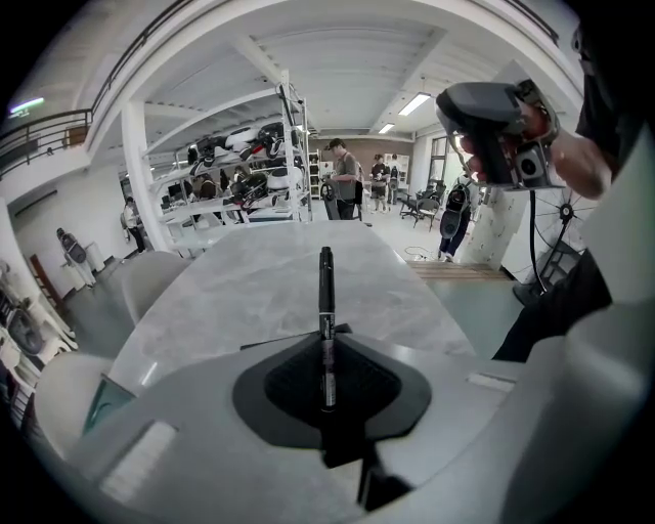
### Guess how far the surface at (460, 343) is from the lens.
20.0 centimeters

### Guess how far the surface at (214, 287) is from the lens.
35.3 centimeters

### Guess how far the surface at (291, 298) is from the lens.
32.3 centimeters

